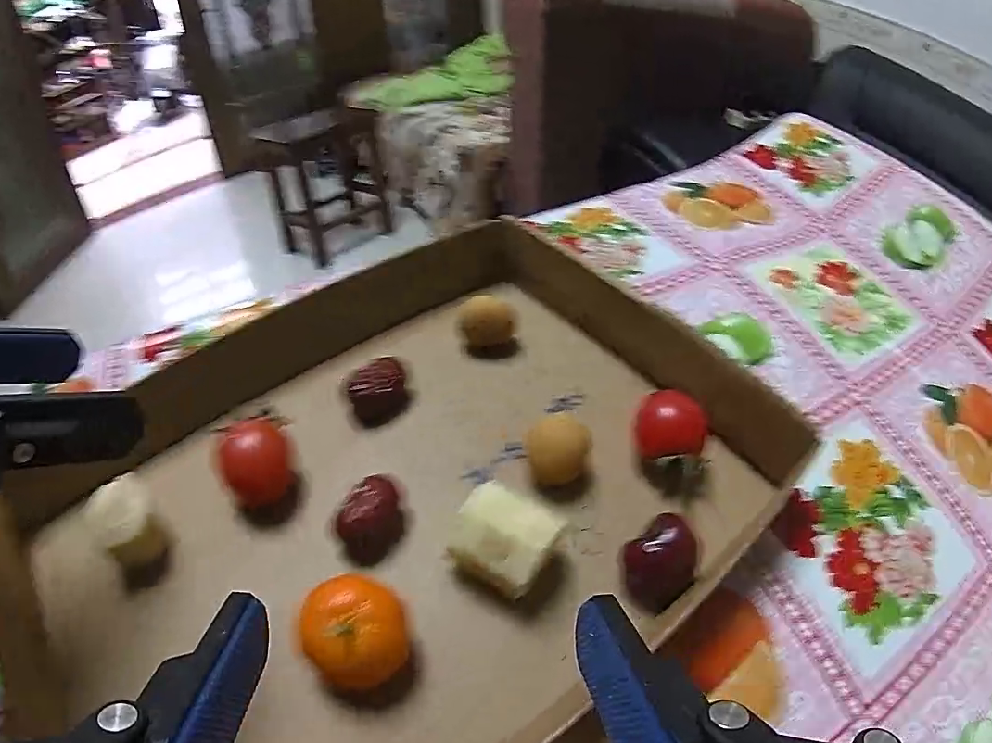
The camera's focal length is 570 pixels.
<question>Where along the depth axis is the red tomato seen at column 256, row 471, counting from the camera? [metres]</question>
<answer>0.206</answer>
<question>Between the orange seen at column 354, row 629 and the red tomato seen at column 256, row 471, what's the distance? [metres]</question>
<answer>0.078</answer>
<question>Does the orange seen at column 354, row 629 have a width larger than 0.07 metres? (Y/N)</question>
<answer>N.</answer>
